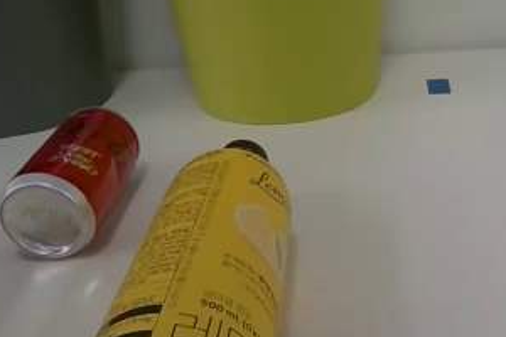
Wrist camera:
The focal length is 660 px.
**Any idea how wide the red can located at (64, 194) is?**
I'd say 2.1 in.

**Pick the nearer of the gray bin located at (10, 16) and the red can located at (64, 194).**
Should be the red can.

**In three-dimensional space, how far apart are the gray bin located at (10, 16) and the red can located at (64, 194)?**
About 8.9 in.

